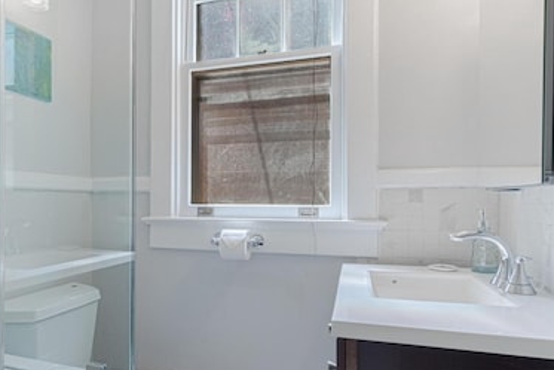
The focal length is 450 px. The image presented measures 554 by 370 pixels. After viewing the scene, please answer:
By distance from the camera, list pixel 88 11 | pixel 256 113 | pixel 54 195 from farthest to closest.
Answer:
1. pixel 256 113
2. pixel 88 11
3. pixel 54 195

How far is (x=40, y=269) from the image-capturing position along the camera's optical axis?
3.86ft

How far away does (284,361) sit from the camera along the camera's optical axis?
5.45ft

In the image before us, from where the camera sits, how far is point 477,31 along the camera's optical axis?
1599mm

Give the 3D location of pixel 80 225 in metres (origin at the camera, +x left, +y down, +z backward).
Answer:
(0.58, 0.12, -1.25)

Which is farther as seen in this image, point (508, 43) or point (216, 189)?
point (216, 189)

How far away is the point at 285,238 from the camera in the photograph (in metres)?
1.66

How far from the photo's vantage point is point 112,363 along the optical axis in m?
1.03

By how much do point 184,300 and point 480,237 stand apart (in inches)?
41.5

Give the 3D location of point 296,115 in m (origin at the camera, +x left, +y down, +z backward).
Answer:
(-0.06, -0.27, -1.77)

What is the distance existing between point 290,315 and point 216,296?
0.96ft

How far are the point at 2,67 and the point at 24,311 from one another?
26.5 inches

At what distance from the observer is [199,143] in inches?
72.4

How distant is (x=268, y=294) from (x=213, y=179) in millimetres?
508

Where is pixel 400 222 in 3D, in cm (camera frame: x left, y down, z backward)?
(-41, 13, -164)

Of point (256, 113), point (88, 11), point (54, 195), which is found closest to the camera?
point (54, 195)

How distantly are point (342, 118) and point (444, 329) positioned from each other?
98 centimetres

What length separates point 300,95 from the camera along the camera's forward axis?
5.81 feet

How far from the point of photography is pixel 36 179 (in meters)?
1.22

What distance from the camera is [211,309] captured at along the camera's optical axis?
1.73 m

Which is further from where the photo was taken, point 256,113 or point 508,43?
point 256,113

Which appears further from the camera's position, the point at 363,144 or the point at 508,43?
the point at 363,144

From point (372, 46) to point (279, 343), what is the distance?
111 centimetres
